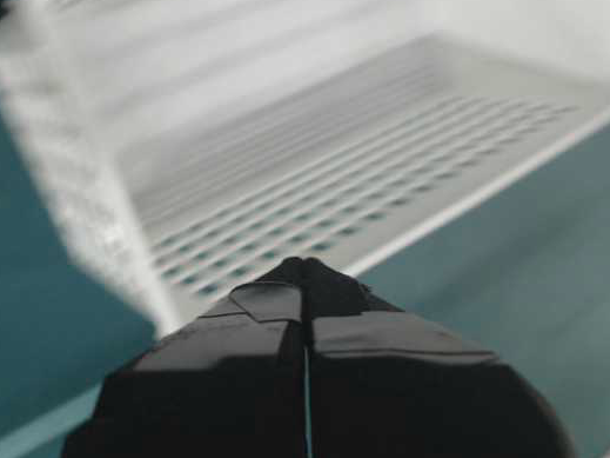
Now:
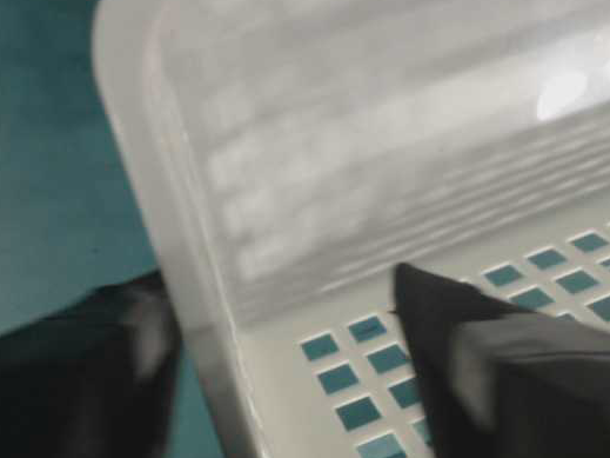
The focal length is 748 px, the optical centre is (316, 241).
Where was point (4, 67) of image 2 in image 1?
out of view
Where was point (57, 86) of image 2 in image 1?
out of view
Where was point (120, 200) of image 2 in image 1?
out of view
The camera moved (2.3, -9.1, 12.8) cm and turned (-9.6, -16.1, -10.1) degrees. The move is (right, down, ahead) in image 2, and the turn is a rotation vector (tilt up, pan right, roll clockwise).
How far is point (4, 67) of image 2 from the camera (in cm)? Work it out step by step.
Match in image 1: out of view, so can't triangulate
Estimated depth ≈ 19.2 cm
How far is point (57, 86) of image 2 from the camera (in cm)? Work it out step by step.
Match in image 1: out of view, so can't triangulate
Estimated depth ≈ 19.8 cm
